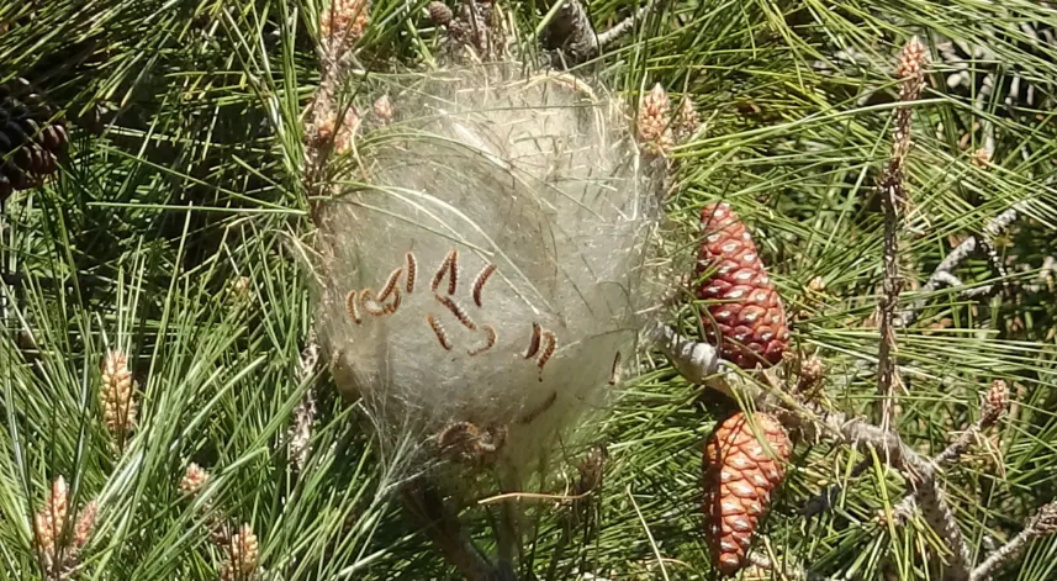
object width the young pine cone near 738,294 - 3.6 centimeters
line length the brown twig near 892,218 to the young pine cone near 738,294 - 8.1 centimeters
breadth of the brown branch stub near 304,407 - 0.9 centimeters
the brown twig near 892,218 maximum length - 17.9 centimeters
length (the young pine cone near 738,294) - 8.1 centimeters
